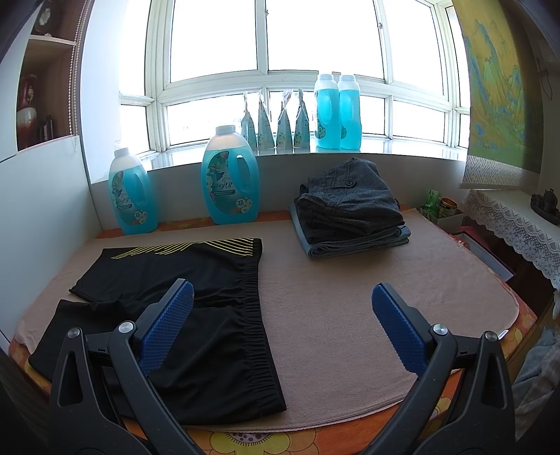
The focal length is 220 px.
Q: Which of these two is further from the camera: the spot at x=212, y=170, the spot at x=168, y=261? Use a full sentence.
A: As for the spot at x=212, y=170 and the spot at x=168, y=261, the farther away is the spot at x=212, y=170.
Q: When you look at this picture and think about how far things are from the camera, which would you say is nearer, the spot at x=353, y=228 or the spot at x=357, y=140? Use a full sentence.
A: Of the spot at x=353, y=228 and the spot at x=357, y=140, nearest the camera position is the spot at x=353, y=228.
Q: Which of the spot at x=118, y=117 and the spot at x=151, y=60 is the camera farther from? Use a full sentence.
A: Given the spot at x=118, y=117 and the spot at x=151, y=60, the farther one from the lens is the spot at x=151, y=60.
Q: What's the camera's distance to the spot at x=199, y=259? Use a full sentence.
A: The camera is separated from the spot at x=199, y=259 by 446 mm.
